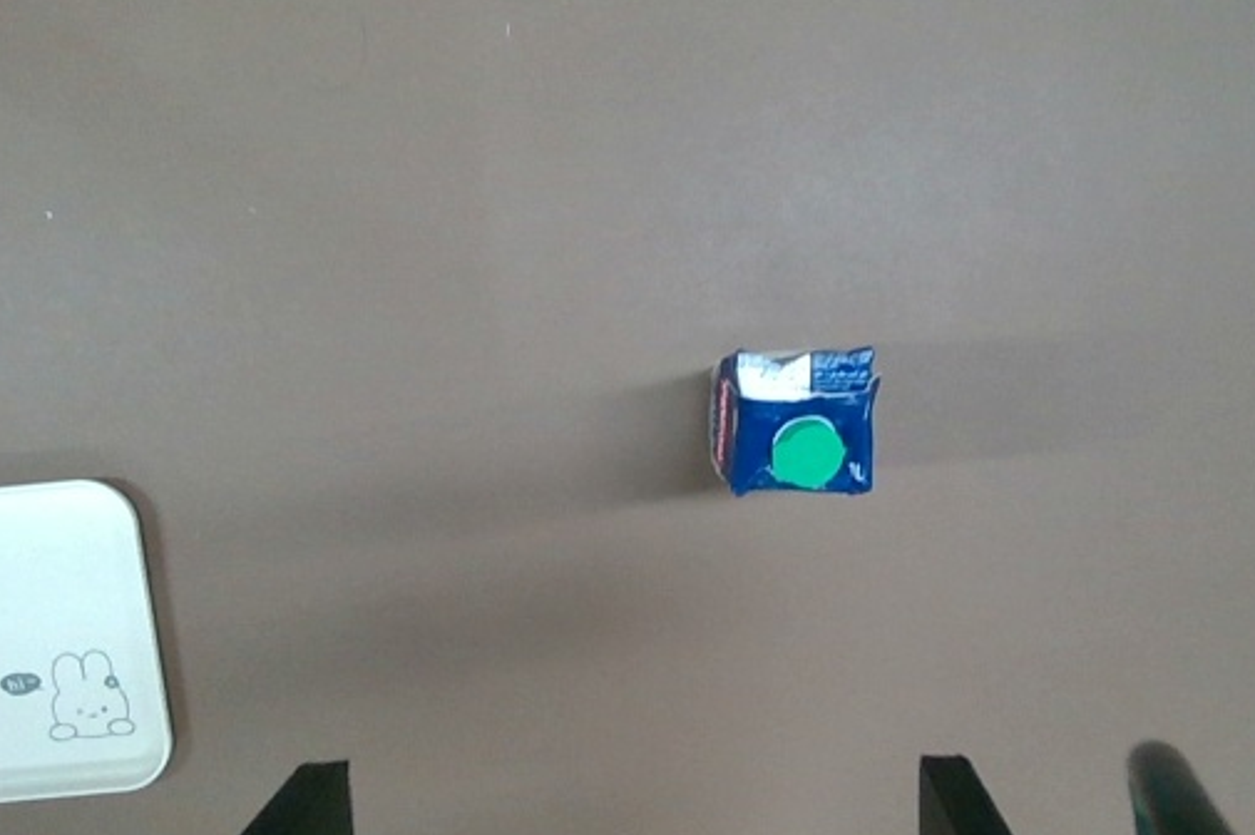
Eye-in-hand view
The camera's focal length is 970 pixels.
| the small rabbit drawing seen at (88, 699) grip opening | 4.9 centimeters |
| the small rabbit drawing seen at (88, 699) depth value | 66.0 centimeters |
